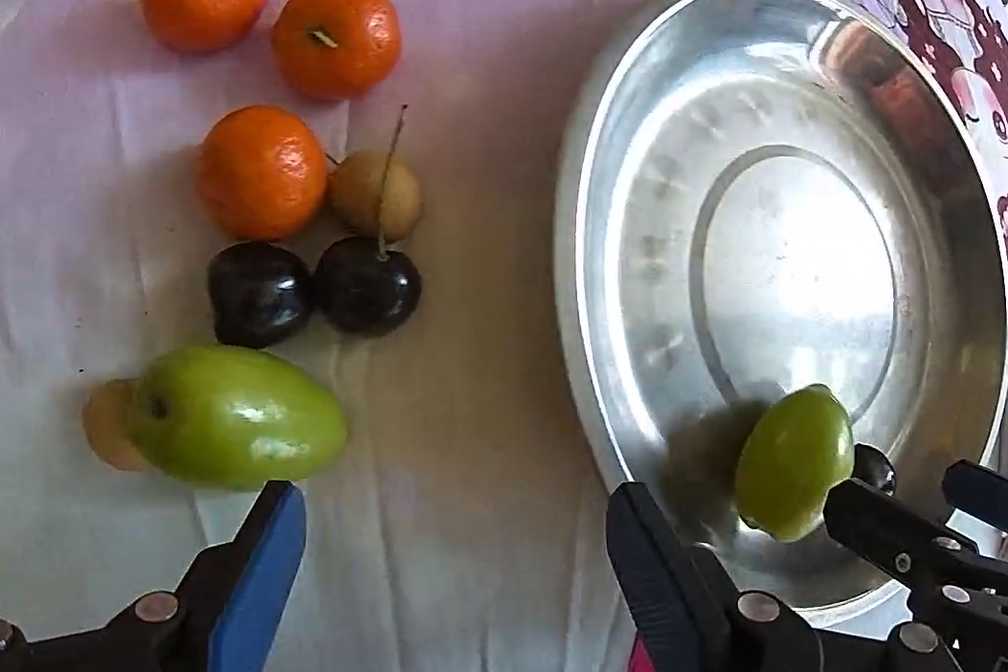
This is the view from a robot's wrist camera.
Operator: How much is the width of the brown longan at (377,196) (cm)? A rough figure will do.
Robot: 2 cm.
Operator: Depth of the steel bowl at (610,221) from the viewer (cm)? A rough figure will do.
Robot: 15 cm.
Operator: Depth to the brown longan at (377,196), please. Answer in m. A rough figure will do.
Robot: 0.13 m.
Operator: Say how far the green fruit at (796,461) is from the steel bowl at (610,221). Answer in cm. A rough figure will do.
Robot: 8 cm.
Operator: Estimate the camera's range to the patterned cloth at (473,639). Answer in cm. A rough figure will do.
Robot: 14 cm.
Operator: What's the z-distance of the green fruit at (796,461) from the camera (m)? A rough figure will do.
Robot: 0.14 m.
